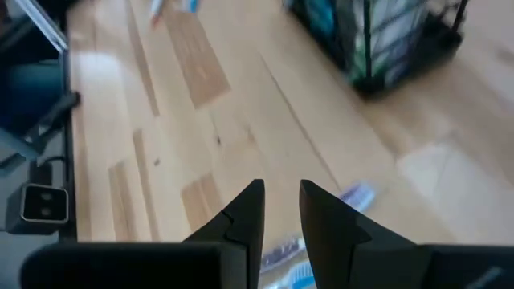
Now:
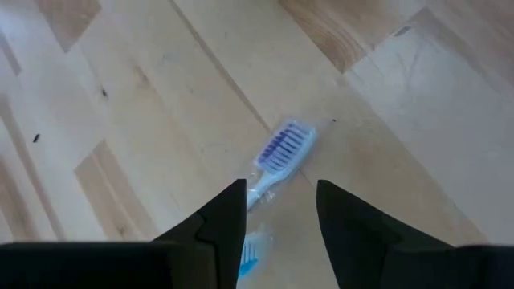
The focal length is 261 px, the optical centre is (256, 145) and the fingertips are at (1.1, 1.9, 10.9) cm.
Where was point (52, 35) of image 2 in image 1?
[189, 97]
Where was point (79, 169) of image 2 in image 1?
[185, 190]
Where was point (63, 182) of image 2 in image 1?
[169, 198]
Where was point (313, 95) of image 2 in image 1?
[375, 170]
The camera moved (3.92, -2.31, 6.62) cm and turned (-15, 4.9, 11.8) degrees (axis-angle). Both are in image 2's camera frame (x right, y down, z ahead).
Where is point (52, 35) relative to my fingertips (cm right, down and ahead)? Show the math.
Match in image 1: (189, 97)
Lens distortion: small
Corrected for the turn = (189, 97) rotated by (15, -4.9, -11.8) degrees = (141, 38)
Parallax in x = 141 - 52 = 89 px
Pixels from centre = 141 - 256 = -115 px
Depth = (focal length × move right - pixels from centre × move ahead) / parallax = (261 × 3.92 - (-115) × 6.62) / 89 = (1023.12 - (-761.3)) / 89 = 1784.42 / 89 = 20.0 cm
Right of the camera ≈ -15.8 cm
Down from the camera ≈ -8.5 cm
From the fingertips = (right, down, depth) - fingertips = (-15.8, -8.5, 20.0) - (1.1, 1.9, 10.9) = (-16.9, -10.4, 9.1) cm
Between the fingers? no
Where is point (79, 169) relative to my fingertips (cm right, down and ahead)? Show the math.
Match in image 1: (185, 190)
Lens distortion: small
Corrected for the turn = (185, 190) rotated by (15, -4.9, -11.8) degrees = (166, 138)
Parallax in x = 166 - 79 = 87 px
Pixels from centre = 166 - 256 = -90 px
Depth = (focal length × move right - pixels from centre × move ahead) / parallax = (261 × 3.92 - (-90) × 6.62) / 87 = (1023.12 - (-595.8)) / 87 = 1618.92 / 87 = 18.6 cm
Right of the camera = (x - centre x) × depth / focal length = (79 - 256) × 18.6 / 261 = -12.6 cm
Down from the camera = (y - centre y) × depth / focal length = (169 - 145) × 18.6 / 261 = 1.7 cm
From the fingertips = (right, down, depth) - fingertips = (-12.6, 1.7, 18.6) - (1.1, 1.9, 10.9) = (-13.7, -0.2, 7.7) cm
Between the fingers? no
